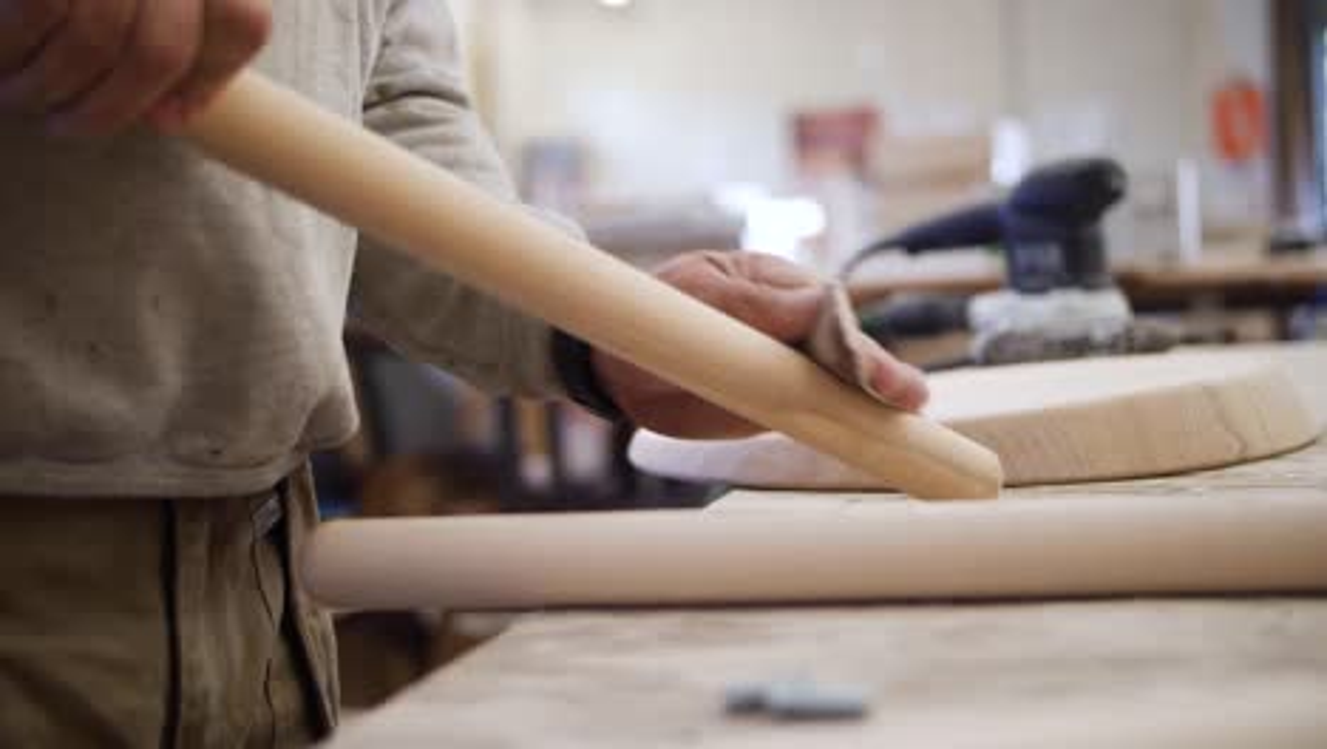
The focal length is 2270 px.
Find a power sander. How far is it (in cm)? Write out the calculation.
Pixel: (1036, 273)
Endpoints: (846, 279), (1107, 262)
Size in the image = √((1107 − 846)² + (279 − 262)²) = 262 px
Actual size ≈ 21.3 cm
Depth = focal length × actual size / size in the image = 2270 × 21.3 / 262 = 184.5 cm
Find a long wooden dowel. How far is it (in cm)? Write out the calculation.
Pixel: (579, 287)
Endpoints: (211, 106), (993, 492)
Size in the image = √((993 − 211)² + (492 − 106)²) = 872 px
Actual size ≈ 38.7 cm
Depth = focal length × actual size / size in the image = 2270 × 38.7 / 872 = 100.7 cm
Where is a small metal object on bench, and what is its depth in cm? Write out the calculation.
Pixel: (798, 699)
Endpoints: (724, 699), (866, 702)
Size in the image = √((866 − 724)² + (702 − 699)²) = 142 px
Actual size ≈ 5.2 cm
Depth = focal length × actual size / size in the image = 2270 × 5.2 / 142 = 83.1 cm
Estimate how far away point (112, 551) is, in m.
1.123
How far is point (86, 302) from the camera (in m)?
1.115
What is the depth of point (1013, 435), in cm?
124.1
